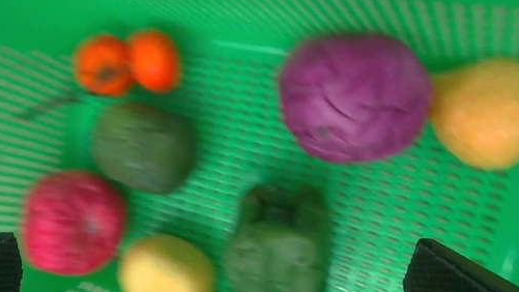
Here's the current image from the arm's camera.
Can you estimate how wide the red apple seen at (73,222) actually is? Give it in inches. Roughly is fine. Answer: My estimate is 3 inches.
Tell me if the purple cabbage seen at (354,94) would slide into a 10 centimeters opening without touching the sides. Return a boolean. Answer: True
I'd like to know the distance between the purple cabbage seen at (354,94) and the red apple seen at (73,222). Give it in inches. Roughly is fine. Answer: Around 7 inches, point to point.
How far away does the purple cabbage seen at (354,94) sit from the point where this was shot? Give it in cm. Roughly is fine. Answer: The camera is 19 centimeters from the purple cabbage seen at (354,94).
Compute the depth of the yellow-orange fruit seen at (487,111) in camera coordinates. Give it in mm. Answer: The depth is 188 millimeters.
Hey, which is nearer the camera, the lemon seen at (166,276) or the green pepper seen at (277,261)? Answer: The green pepper is closer.
